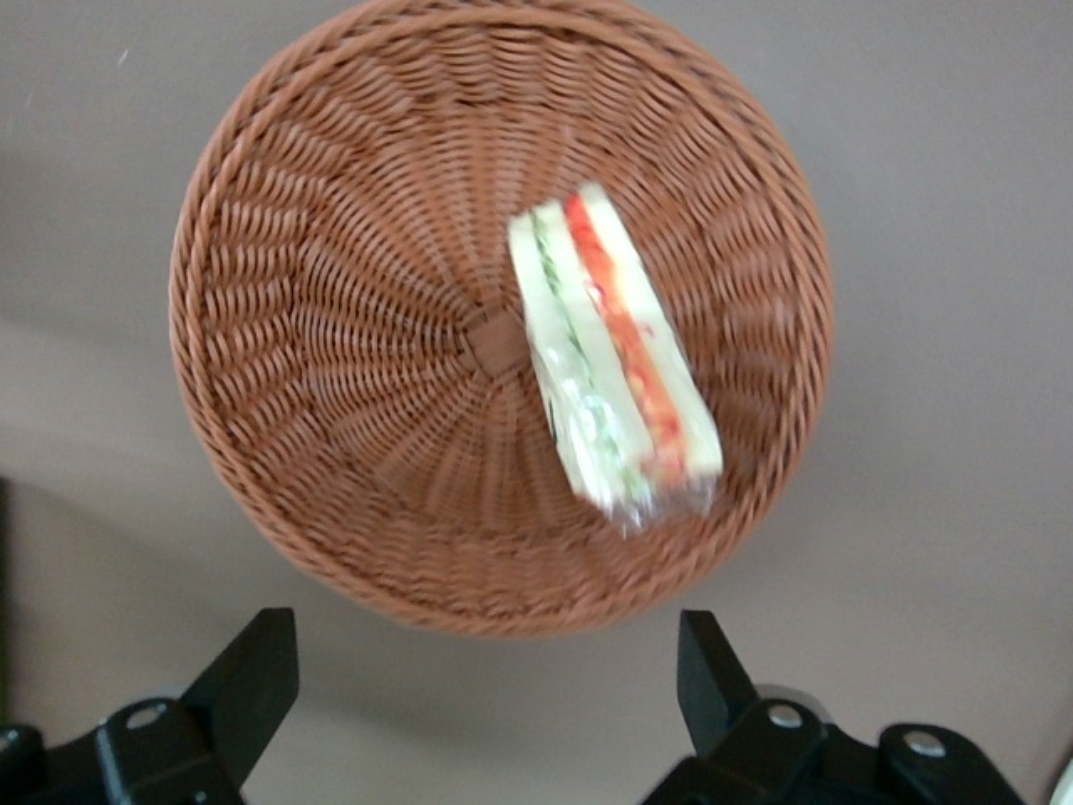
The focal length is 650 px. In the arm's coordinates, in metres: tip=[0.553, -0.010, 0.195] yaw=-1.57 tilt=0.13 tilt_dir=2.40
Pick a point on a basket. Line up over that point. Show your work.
Basket: pixel (321, 371)
Going straight down, the gripper lands at: (544, 426)
Error right in the image ≈ -0.117 m
Error up in the image ≈ 0.027 m
Image right, in the arm's axes = (cos(yaw), sin(yaw)) = (cos(-1.57), sin(-1.57)) = (0.001, -1.000)
Image up, in the arm's axes = (-sin(yaw), cos(yaw)) = (1.000, 0.001)
Move = error right * image right + error up * image up = -0.117 * (0.001, -1.000) + 0.027 * (1.000, 0.001) = (0.027, 0.117) m
Target = tip + move = (0.553, -0.010) + (0.027, 0.117) = (0.580, 0.107) m
Length of the move = sqrt(0.027^2 + 0.117^2) = 0.120 m
Lined up before moving (within 0.02 m)? 0.120 >= 0.02, so no
